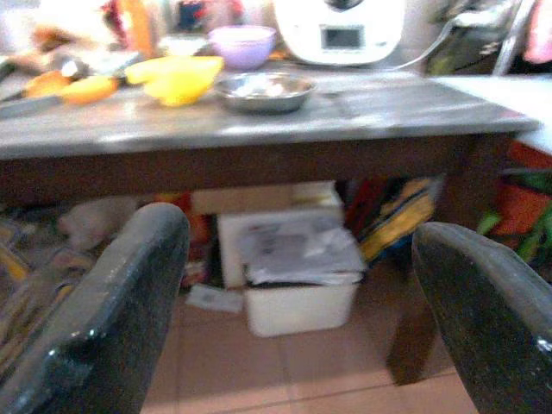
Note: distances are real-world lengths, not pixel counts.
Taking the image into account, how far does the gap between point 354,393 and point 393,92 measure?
720 millimetres

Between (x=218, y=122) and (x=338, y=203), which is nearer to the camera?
(x=218, y=122)

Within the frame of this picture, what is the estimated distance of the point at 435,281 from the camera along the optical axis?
9.0 cm

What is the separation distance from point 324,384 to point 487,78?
82.7 centimetres

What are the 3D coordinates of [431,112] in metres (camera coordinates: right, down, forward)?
(0.228, -0.139, 0.524)

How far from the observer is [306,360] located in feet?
3.12

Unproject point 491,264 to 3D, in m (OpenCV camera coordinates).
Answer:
(0.044, 0.012, 0.073)

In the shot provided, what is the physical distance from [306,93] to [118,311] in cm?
47.6

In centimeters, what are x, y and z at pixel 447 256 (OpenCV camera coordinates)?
(4.1, 1.3, 8.6)

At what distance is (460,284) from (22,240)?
1077 millimetres

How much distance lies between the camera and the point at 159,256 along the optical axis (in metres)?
0.08

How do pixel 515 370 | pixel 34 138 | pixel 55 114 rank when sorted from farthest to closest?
pixel 55 114 > pixel 34 138 > pixel 515 370

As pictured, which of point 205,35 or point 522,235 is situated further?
point 522,235

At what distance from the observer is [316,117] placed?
492 millimetres

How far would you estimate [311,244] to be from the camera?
96.1cm

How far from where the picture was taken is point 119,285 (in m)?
0.06

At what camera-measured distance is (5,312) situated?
34.43 inches

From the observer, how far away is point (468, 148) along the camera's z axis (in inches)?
21.39

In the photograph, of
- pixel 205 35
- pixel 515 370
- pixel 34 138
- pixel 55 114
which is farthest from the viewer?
pixel 205 35

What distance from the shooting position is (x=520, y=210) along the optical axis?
990 millimetres

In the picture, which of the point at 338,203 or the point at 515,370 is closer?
the point at 515,370

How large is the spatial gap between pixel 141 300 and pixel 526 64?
101.5cm

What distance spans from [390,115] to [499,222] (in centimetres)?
74.0
